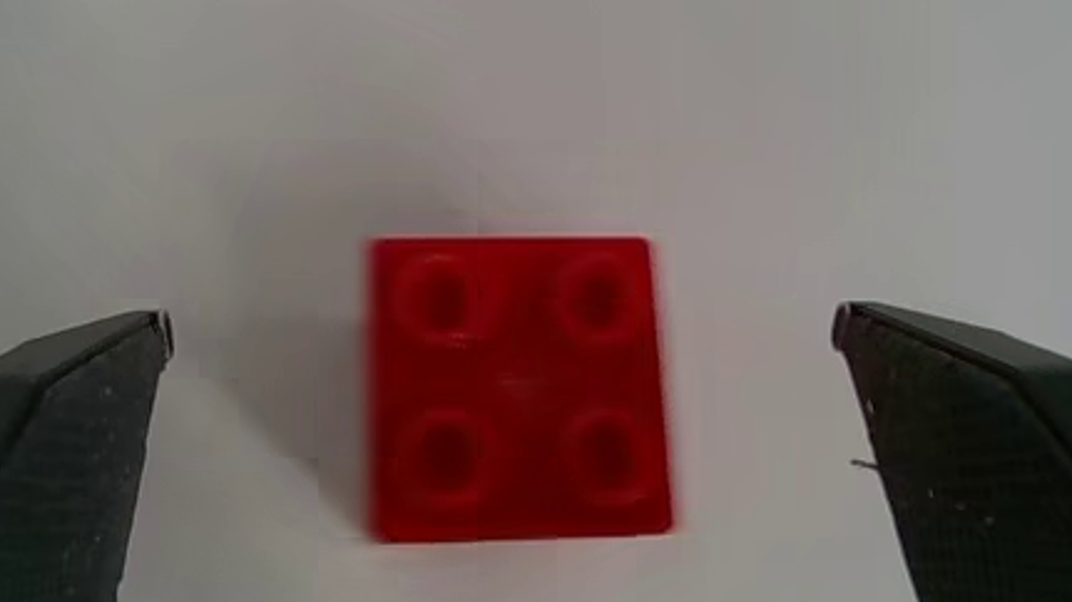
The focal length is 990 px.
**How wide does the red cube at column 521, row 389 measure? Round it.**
3 centimeters

